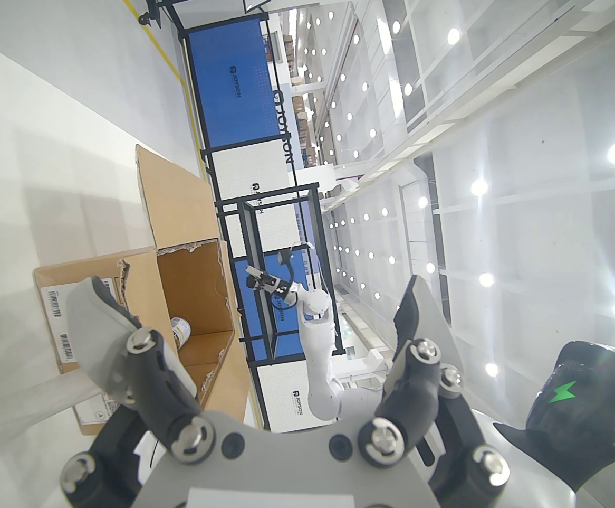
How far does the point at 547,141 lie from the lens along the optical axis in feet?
11.58

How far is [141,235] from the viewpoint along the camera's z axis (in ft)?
1.72

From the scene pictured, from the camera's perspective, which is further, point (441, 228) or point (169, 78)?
point (441, 228)

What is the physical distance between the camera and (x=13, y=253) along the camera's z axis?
0.823ft

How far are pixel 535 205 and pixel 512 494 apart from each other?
4.67 m

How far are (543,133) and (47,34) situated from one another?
17.044 ft

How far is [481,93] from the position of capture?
373.0 centimetres

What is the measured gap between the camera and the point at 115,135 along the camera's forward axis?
19.22 inches

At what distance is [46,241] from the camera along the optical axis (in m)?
0.30

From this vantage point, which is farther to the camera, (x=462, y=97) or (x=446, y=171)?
(x=446, y=171)

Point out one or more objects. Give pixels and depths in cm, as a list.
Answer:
- box [186, 281]: 57.5 cm

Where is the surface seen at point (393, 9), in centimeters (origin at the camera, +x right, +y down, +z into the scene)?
(150.6, -424.2, 441.0)

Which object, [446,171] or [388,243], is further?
[388,243]

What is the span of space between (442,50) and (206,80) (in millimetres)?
3623

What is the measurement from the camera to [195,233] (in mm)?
411

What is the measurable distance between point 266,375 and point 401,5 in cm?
635.9

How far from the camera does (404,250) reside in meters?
5.95

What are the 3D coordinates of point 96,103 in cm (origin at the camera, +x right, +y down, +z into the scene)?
(-119.9, -86.8, 132.4)
